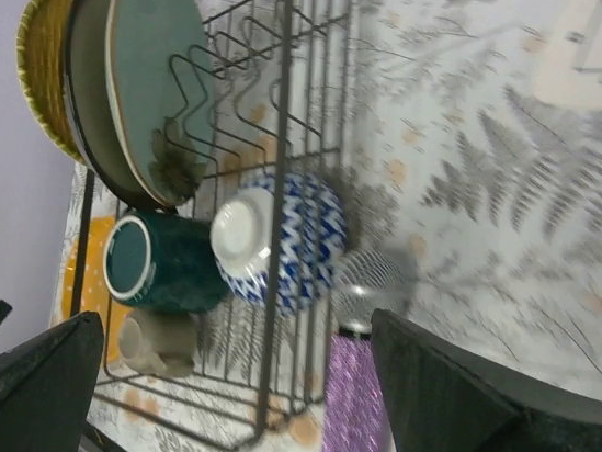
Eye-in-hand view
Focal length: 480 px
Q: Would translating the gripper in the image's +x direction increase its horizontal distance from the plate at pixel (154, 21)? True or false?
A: true
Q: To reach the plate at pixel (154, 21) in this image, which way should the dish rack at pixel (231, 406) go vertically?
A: up
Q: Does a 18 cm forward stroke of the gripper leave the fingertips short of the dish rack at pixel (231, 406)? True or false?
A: false
